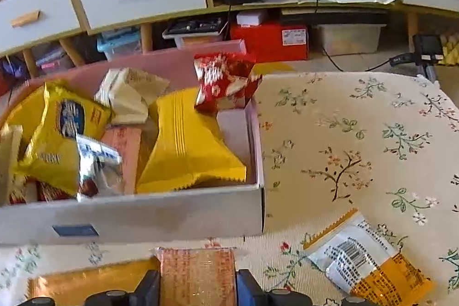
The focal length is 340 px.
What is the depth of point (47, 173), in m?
0.22
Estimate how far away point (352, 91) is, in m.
0.30
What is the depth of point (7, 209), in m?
0.21
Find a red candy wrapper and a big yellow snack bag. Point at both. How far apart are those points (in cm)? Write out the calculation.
Red candy wrapper: pixel (226, 80), depth ~ 22.4 cm
Big yellow snack bag: pixel (188, 155), depth ~ 22.0 cm
Offset in the image plane ~ 5.9 cm
Depth offset = 22.4 - 22.0 = 0.4 cm
Total distance = sqrt(offset in the image plane**2 + depth offset**2) = sqrt(5.9**2 + 0.4**2) = 5.9 cm
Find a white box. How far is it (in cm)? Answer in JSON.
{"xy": [229, 211], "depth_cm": 19.8}
